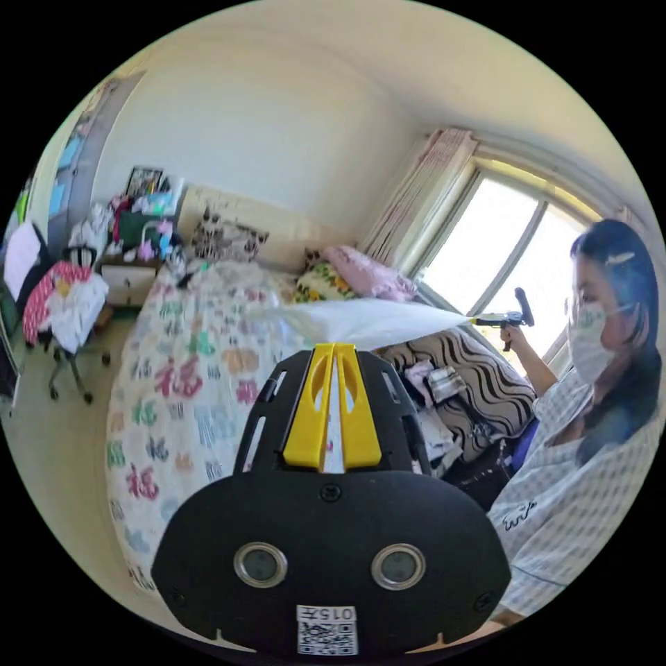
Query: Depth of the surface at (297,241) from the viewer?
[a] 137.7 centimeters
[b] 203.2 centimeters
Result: [b] 203.2 centimeters
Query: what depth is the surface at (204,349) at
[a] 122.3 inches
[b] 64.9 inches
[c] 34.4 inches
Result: [c] 34.4 inches
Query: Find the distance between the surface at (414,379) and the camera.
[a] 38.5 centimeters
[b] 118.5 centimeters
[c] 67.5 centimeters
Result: [b] 118.5 centimeters
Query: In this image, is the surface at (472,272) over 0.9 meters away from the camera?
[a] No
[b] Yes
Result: [b] Yes
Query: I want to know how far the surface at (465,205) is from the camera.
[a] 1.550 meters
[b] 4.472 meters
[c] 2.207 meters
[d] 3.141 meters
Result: [a] 1.550 meters
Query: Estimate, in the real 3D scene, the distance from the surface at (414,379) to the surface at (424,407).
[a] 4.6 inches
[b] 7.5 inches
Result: [b] 7.5 inches
